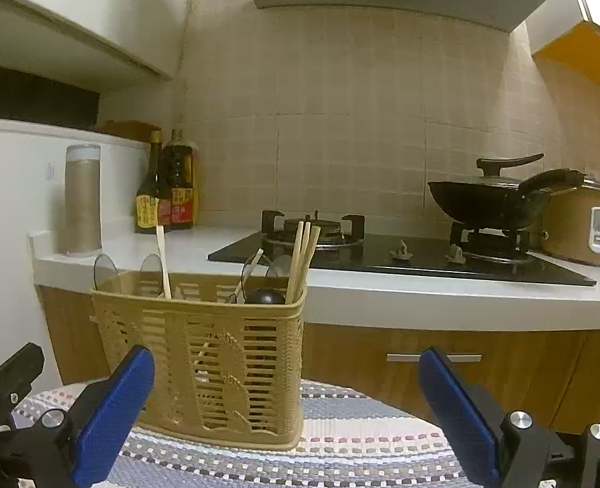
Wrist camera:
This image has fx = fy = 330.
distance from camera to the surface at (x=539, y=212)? About 0.574 meters
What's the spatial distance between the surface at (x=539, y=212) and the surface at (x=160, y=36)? About 1.140 meters
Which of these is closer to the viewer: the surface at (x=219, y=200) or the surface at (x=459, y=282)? The surface at (x=459, y=282)
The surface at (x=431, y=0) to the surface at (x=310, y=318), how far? About 1.030 meters
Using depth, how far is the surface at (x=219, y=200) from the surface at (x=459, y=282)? About 0.769 meters
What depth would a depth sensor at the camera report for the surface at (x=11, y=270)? About 0.410 meters
